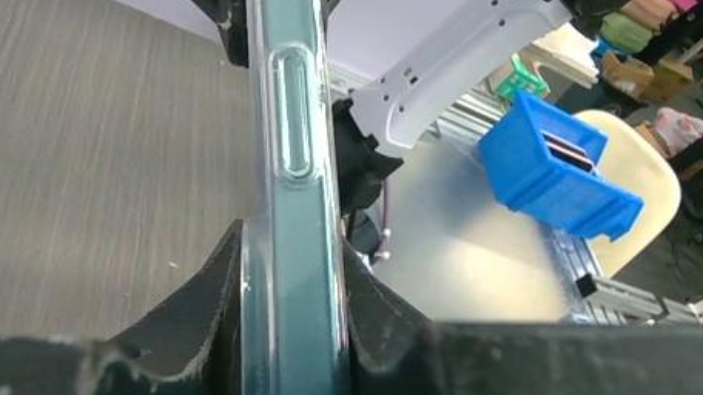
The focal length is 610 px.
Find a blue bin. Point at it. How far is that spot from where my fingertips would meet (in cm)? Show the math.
Where the fingertips would meet: at (288, 235), depth: about 14.9 cm
Blue bin: at (535, 184), depth: about 85.2 cm
Forward = object depth - fingertip depth = 85.2 - 14.9 = 70.3 cm
Right of the fingertips: about 33.3 cm
Down from the fingertips: about 1.5 cm
Total distance = sqrt(forward^2 + right^2 + down^2) = sqrt(70.3^2 + 33.3^2 + 1.5^2) = 77.8 cm
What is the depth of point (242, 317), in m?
0.09
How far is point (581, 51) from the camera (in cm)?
142.3
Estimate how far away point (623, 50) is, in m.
4.17
